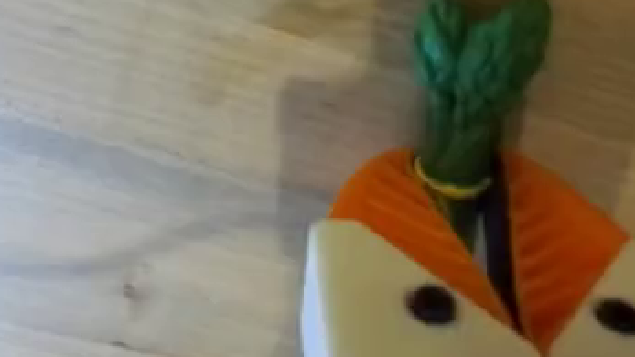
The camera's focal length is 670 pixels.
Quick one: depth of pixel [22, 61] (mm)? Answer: 183
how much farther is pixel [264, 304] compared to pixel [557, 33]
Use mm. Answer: 55
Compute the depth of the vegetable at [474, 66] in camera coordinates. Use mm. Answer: 180
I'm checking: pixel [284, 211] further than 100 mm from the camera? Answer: yes
